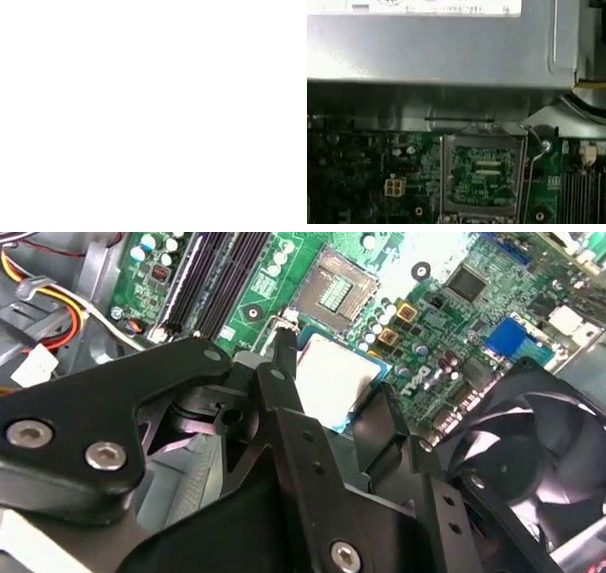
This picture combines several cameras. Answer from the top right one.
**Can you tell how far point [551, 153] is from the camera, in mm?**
248 millimetres.

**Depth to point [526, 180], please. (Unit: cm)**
24.7 centimetres.

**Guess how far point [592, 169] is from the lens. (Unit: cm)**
23.7 centimetres.

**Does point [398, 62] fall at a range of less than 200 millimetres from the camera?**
Yes.

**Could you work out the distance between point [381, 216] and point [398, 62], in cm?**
16.2 centimetres.

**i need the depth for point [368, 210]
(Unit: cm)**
25.1 centimetres.

